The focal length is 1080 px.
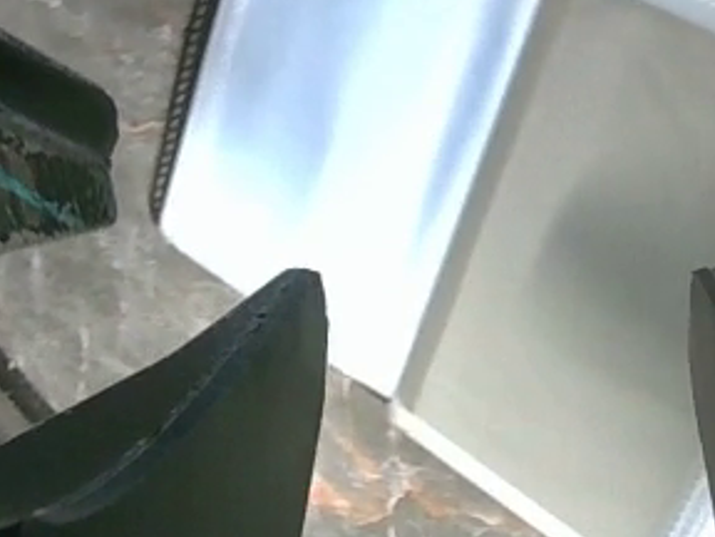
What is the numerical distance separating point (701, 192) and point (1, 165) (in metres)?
0.11

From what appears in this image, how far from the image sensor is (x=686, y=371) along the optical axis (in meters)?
0.17

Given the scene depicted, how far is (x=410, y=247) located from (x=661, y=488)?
0.200ft

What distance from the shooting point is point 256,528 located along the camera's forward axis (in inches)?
4.43

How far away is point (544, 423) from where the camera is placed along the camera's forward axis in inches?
7.16

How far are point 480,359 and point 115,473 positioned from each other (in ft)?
0.37

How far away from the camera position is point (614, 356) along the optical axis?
6.76 inches

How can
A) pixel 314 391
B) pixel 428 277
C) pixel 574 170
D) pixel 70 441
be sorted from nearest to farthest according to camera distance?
pixel 70 441 → pixel 314 391 → pixel 574 170 → pixel 428 277

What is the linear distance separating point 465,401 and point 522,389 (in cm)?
1.3

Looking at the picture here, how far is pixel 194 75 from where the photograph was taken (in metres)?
0.23

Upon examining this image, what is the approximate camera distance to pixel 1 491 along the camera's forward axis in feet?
0.26

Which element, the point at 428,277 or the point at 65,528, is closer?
the point at 65,528

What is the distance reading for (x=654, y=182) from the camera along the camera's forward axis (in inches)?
6.39

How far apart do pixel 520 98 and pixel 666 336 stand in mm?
46

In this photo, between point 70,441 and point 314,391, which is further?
point 314,391

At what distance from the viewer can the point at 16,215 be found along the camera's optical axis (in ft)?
0.61

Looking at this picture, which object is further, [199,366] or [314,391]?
[314,391]

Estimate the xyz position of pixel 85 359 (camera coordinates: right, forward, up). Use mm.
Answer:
(-67, 286, -22)

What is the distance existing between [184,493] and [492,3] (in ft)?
0.37

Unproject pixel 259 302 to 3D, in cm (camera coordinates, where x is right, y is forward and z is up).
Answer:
(-1.1, 13.0, -0.4)

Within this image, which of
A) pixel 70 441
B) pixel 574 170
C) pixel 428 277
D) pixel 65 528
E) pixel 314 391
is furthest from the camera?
pixel 428 277

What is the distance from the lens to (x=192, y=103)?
23.4 cm

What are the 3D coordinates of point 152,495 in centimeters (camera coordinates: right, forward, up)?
(-1.4, 8.3, -1.6)
